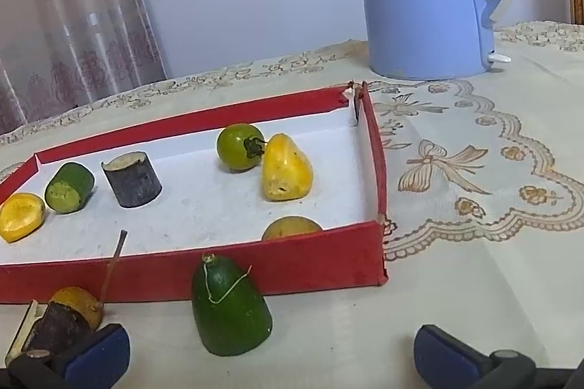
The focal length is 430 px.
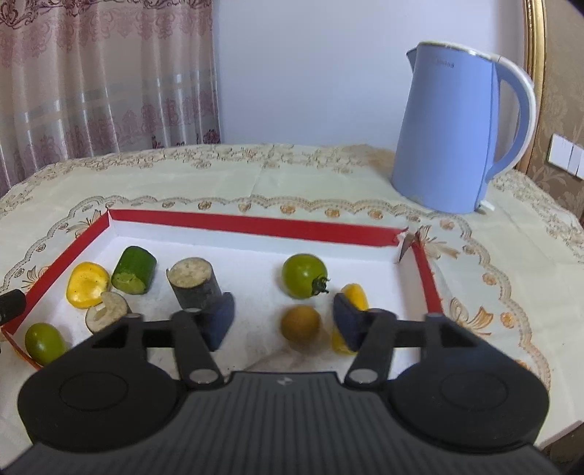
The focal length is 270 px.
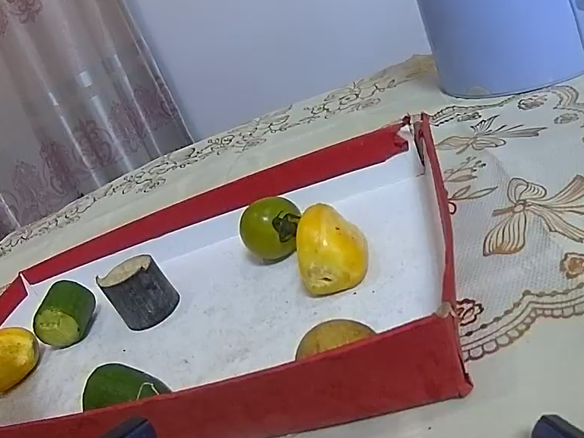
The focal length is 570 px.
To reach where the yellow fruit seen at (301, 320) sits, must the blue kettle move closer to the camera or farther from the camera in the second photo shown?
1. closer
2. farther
1. closer
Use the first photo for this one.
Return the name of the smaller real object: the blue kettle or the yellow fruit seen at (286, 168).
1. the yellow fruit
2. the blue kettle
1. the yellow fruit
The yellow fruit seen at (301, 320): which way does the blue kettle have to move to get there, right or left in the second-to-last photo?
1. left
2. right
1. left
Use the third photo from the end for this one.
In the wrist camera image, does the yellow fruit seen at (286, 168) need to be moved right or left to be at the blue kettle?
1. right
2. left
1. right
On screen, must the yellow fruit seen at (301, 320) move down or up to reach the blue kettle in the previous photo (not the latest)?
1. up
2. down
1. up
